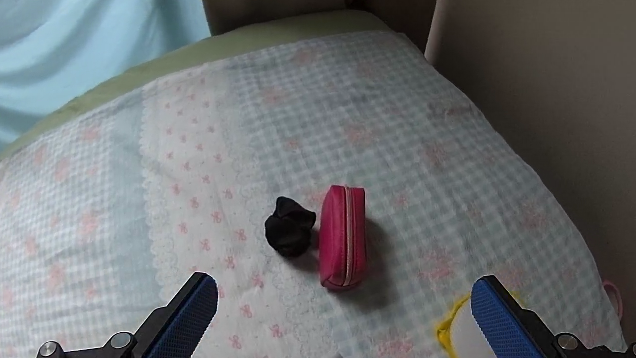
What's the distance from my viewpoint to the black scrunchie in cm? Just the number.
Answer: 31.7
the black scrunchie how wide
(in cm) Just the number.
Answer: 5.1
